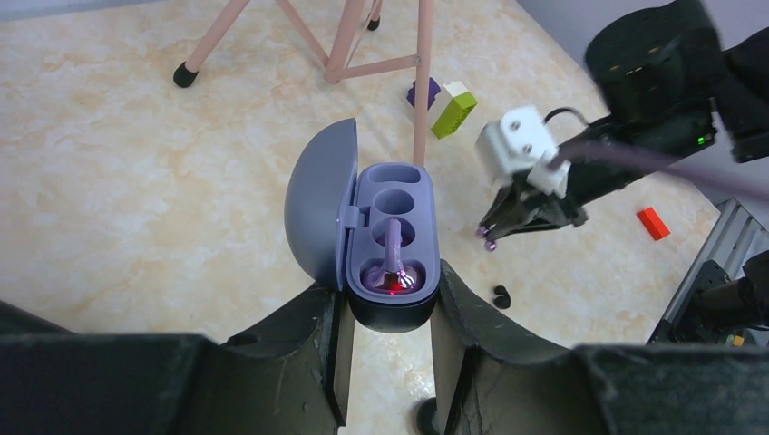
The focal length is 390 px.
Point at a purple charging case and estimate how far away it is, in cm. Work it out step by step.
Location: (340, 207)
Edges: (298, 159), (437, 287)
Apparent size = √((437 − 298)² + (287 − 159)²) = 189 px
Actual size ≈ 5.4 cm
Depth = focal length × actual size / apparent size = 390 × 5.4 / 189 = 11.1 cm
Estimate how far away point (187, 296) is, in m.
0.339
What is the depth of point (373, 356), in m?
0.373
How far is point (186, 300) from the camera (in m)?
0.338
